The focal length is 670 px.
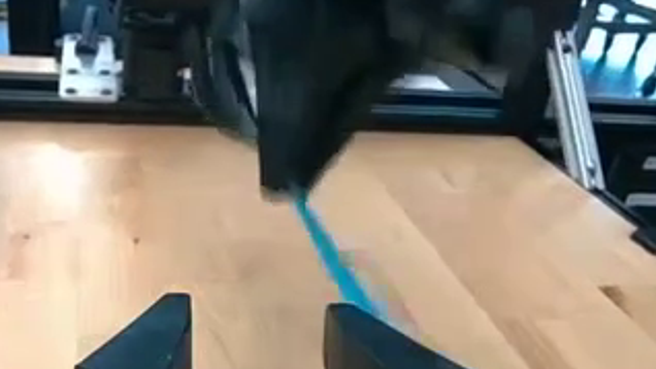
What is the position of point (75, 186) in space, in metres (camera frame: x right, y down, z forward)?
(-0.180, 0.001, 0.454)

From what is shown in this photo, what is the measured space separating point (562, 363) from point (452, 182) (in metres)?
0.218

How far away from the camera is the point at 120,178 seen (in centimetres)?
47.9

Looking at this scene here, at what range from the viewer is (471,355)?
37.3 centimetres

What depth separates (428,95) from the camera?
70.7cm

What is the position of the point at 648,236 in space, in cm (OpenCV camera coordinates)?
(23.1, 3.9, 53.5)

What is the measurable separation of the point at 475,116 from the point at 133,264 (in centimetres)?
40.7

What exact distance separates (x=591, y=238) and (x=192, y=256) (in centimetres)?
30.0

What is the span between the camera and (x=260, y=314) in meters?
0.369

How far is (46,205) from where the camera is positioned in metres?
0.424

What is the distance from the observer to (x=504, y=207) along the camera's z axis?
0.552 meters

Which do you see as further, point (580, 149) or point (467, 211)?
point (580, 149)

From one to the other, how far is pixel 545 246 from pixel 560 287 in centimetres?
5.2

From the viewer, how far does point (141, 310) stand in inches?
13.81

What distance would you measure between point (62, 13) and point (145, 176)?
71.3 centimetres

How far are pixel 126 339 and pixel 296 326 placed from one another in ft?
0.936

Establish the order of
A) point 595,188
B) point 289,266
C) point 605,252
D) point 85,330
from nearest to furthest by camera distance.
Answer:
1. point 85,330
2. point 289,266
3. point 605,252
4. point 595,188

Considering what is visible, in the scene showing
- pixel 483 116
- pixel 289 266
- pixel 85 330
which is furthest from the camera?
pixel 483 116

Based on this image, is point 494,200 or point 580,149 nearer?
point 494,200

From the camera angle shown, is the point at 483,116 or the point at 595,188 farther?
the point at 483,116

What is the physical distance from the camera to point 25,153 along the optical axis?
1.589 ft

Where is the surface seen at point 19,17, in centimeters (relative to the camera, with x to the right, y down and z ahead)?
(-51.1, -28.0, 105.3)

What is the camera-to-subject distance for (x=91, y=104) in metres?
0.553
